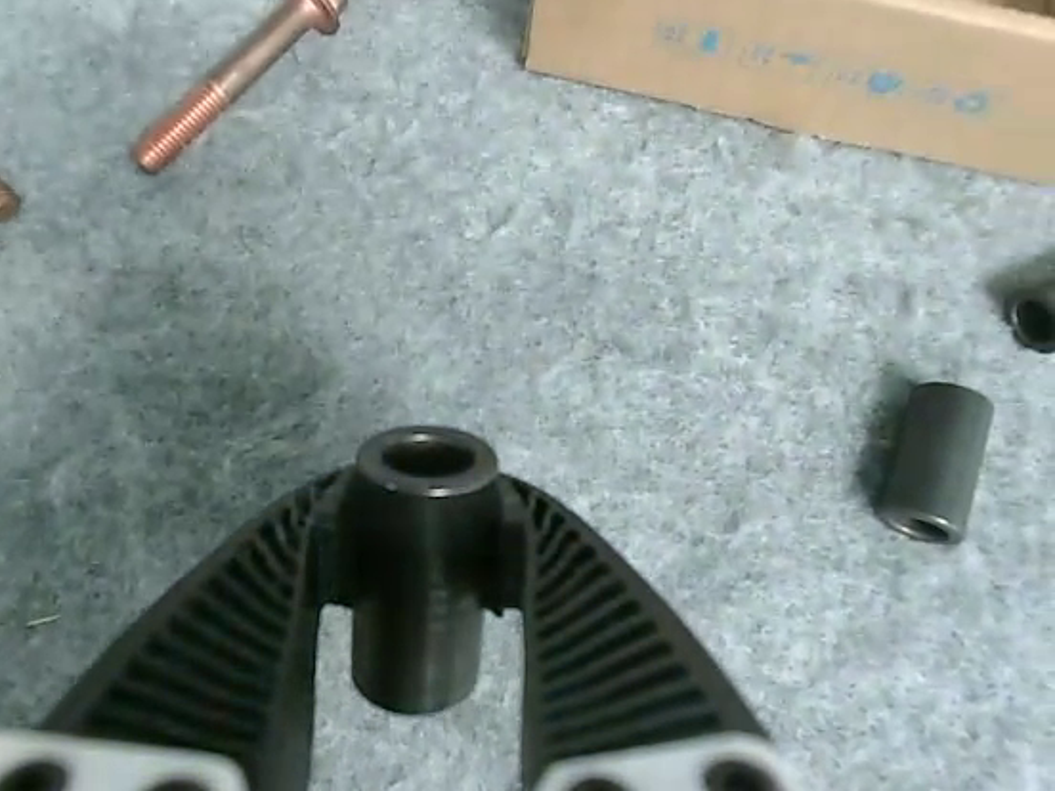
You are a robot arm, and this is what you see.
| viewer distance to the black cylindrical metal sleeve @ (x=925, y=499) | 19 cm |
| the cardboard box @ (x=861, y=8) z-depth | 20 cm |
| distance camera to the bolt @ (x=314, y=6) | 24 cm |
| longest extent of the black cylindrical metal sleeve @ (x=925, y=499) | 4 cm |
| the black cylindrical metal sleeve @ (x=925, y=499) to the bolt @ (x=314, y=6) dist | 20 cm |
